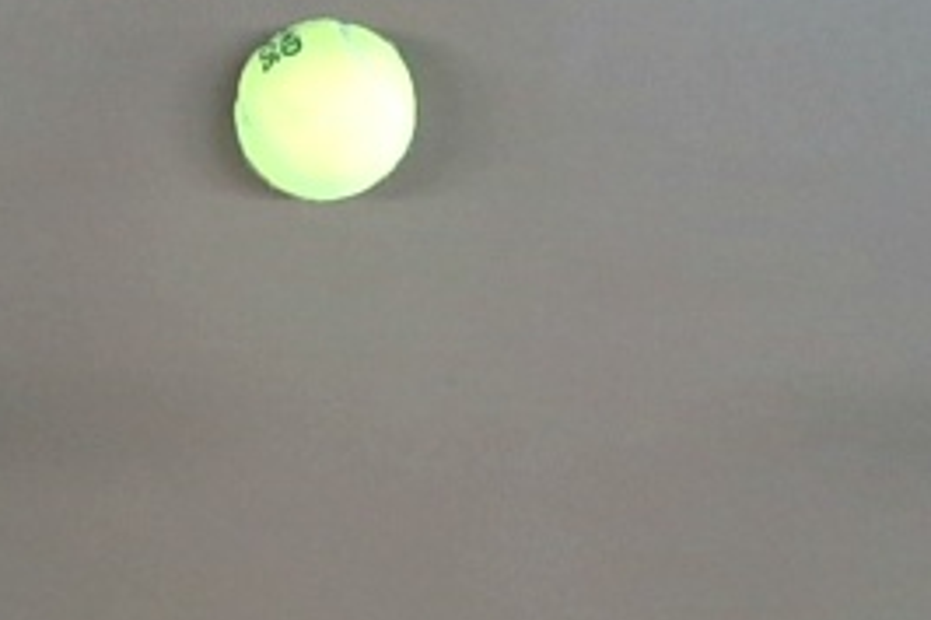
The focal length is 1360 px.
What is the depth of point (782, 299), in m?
0.556
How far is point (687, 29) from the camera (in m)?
0.532
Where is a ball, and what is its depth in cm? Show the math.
Position in the image: (323, 106)
Edge pixels: (325, 19), (325, 201)
Size in pixels = 201 − 19 = 182 px
Actual size ≈ 6.8 cm
Depth = focal length × actual size ÷ size in pixels = 1360 × 6.8 ÷ 182 = 50.8 cm
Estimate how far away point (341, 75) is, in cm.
49.0
